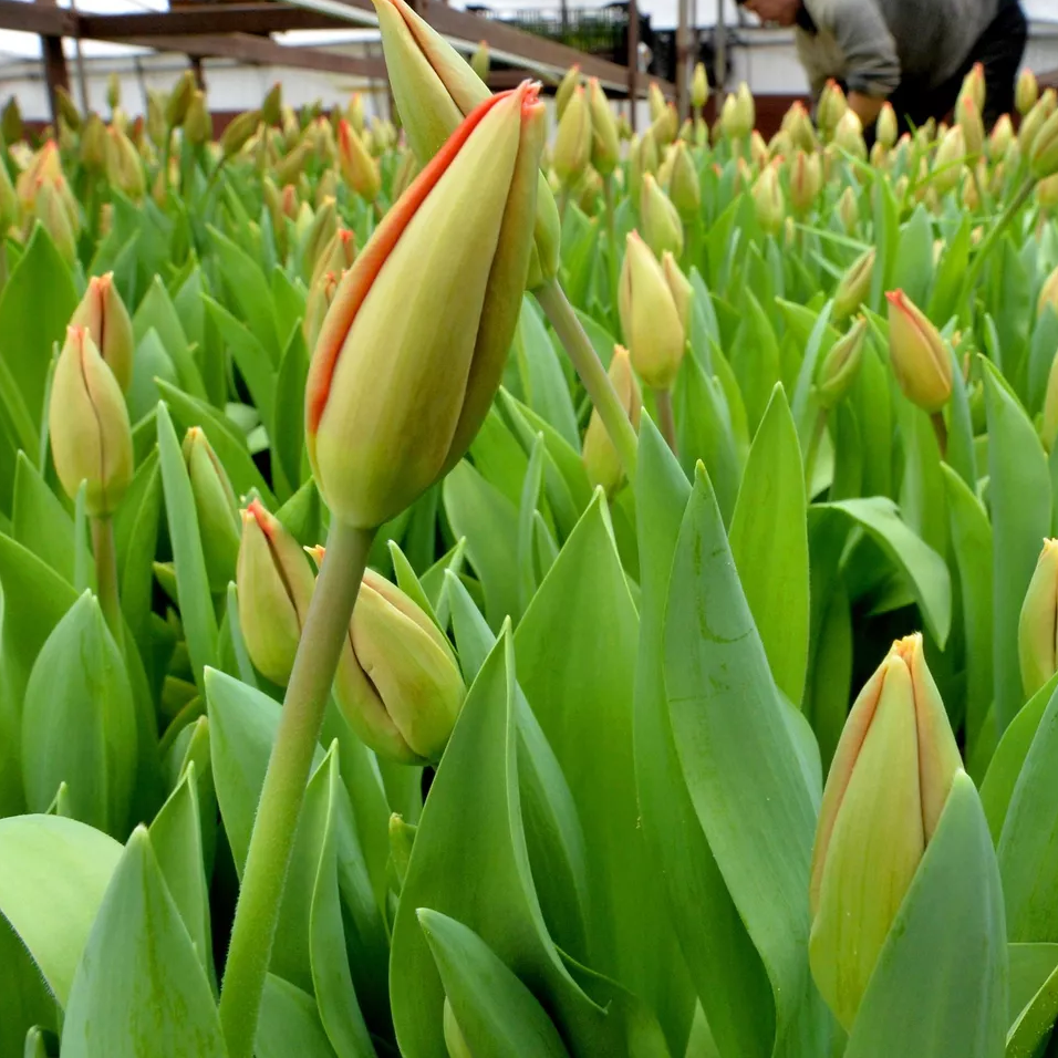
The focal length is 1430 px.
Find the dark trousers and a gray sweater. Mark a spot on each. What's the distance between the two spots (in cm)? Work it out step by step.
Dark trousers: at (995, 72), depth ≈ 371.6 cm
Gray sweater: at (887, 14), depth ≈ 343.6 cm
Gap in the image plane ≈ 33.0 cm
Depth gap = 371.6 - 343.6 = 28.0 cm
Distance = √(gap in the image plane² + depth gap²) = √(33.0² + 28.0²) = 43.3 cm
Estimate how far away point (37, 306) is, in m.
0.838
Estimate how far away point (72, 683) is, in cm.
58.6
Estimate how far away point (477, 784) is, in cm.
52.4
